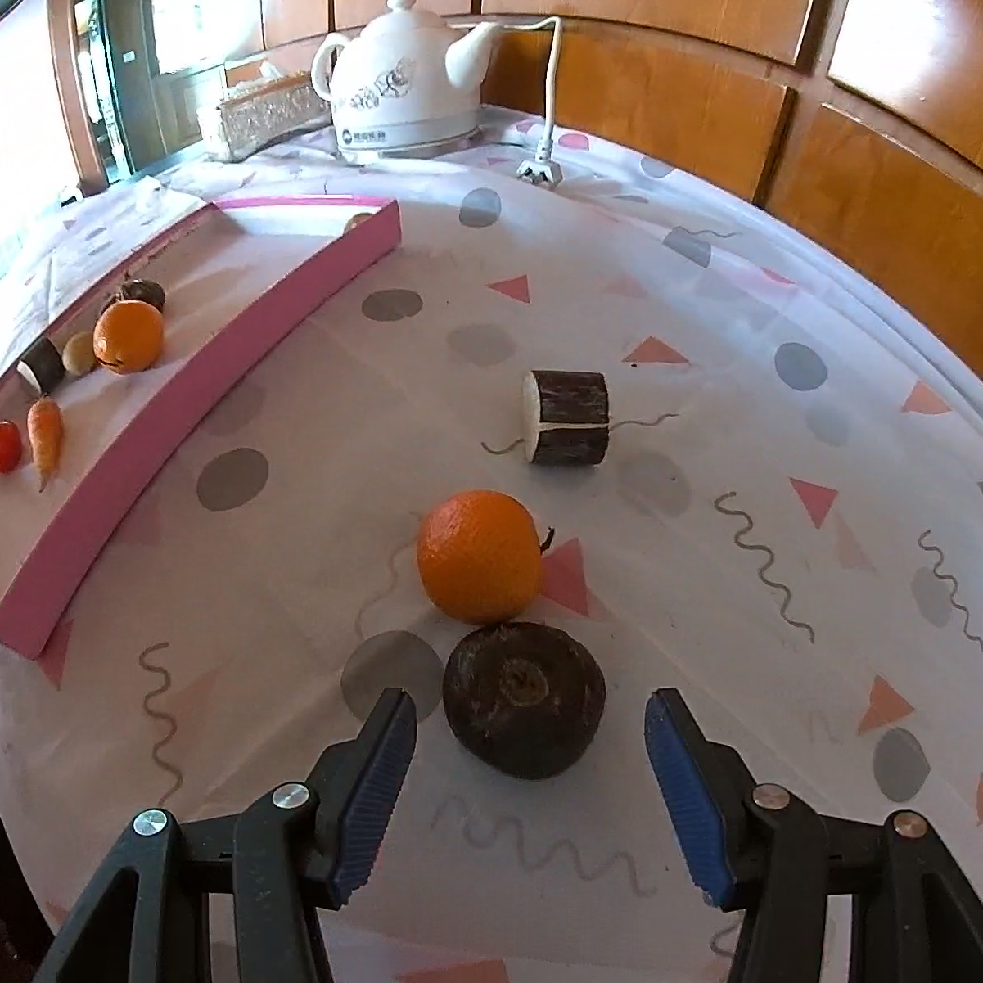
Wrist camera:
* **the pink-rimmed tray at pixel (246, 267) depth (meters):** 0.24
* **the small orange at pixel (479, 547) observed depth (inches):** 5
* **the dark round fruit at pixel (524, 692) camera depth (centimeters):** 13
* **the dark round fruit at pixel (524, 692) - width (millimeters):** 43
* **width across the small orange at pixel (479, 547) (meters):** 0.03
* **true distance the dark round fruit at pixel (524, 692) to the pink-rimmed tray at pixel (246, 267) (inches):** 12
